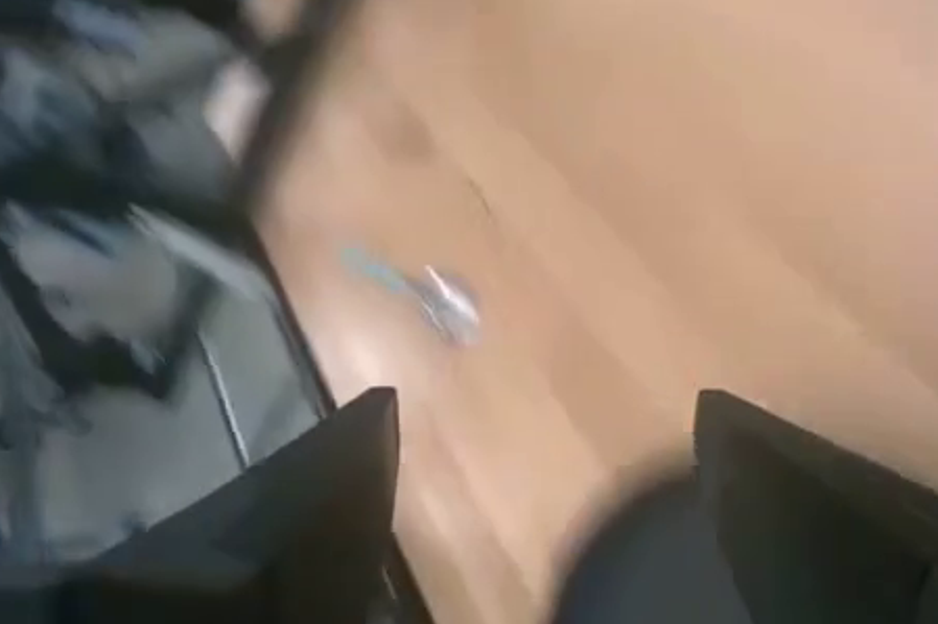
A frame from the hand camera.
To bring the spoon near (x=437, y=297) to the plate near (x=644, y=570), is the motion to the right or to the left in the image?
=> Right
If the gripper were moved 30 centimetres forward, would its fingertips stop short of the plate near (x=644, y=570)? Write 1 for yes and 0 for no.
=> 0
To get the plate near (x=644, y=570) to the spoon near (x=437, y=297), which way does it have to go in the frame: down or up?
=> Up
